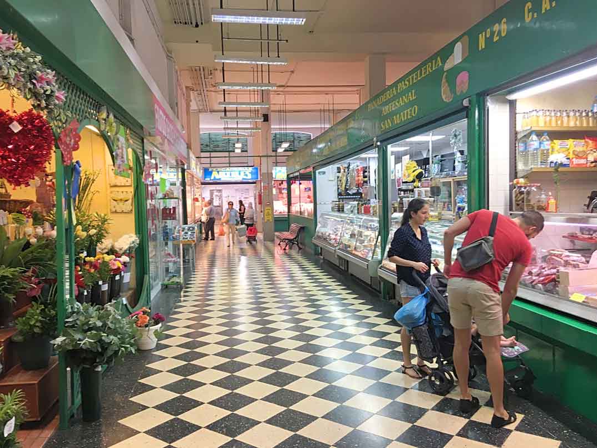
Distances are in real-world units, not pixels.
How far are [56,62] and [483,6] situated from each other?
8966 millimetres

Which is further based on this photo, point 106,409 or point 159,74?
point 159,74

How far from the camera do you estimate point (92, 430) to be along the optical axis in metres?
3.16

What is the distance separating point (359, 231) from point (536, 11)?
17.9ft

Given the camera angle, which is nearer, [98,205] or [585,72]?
[585,72]

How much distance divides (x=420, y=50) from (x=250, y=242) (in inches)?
354

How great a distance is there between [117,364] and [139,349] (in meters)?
0.44

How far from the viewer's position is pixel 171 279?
872cm

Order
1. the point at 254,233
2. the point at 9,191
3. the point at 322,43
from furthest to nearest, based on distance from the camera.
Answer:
1. the point at 254,233
2. the point at 322,43
3. the point at 9,191

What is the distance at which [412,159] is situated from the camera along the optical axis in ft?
24.0

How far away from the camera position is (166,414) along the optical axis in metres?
3.36

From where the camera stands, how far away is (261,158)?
20.0 metres

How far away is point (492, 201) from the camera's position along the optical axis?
4189mm

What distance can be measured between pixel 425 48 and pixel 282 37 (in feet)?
11.2

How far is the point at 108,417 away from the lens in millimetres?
3345

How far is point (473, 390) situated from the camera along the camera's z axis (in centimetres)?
365

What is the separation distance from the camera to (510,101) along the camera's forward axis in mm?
4161

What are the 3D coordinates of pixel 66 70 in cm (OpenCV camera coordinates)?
(-164, -108, 329)

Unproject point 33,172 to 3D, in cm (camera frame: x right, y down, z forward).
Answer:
(-147, -28, 259)

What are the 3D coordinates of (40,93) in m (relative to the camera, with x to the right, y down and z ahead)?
(-1.30, -0.66, 2.35)

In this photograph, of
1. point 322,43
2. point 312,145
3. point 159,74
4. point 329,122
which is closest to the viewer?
point 159,74

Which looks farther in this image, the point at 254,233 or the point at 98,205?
the point at 254,233

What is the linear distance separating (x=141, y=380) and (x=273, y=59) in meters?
5.79
